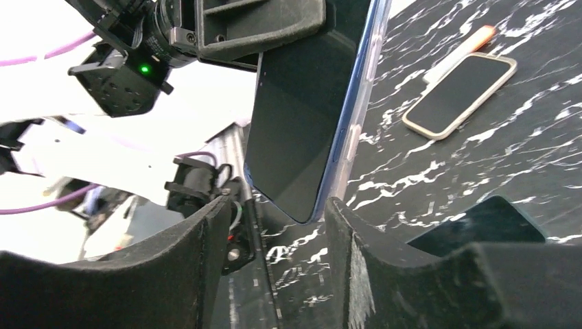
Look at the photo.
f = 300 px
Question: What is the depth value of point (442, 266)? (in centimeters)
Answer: I'd say 3.8 cm.

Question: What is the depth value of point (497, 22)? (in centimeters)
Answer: I'd say 47.1 cm.

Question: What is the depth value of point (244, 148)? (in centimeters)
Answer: I'd say 67.2 cm.

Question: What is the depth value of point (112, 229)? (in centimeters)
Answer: I'd say 76.5 cm.

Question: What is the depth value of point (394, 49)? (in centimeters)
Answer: I'd say 57.7 cm.

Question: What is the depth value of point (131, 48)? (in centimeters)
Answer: I'd say 26.2 cm.

